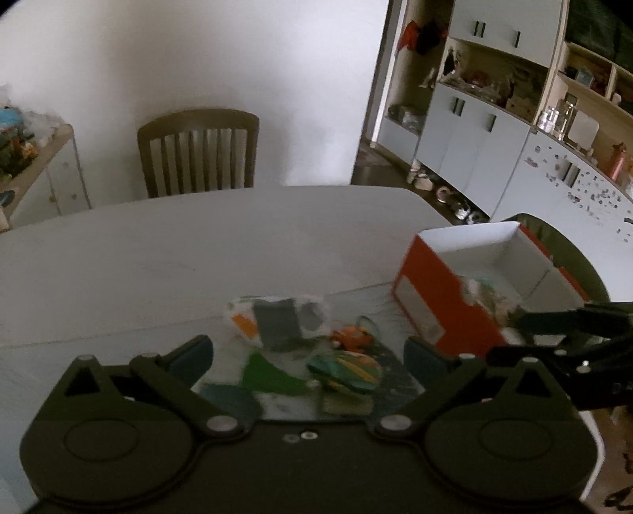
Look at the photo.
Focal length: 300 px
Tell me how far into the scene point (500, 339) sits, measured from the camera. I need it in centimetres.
About 24.3 centimetres

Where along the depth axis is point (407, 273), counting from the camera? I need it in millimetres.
About 373 millimetres

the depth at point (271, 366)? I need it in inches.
About 11.8 inches

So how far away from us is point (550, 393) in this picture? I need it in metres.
About 0.061 metres

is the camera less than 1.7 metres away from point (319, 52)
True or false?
True

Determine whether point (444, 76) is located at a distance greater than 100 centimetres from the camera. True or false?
True

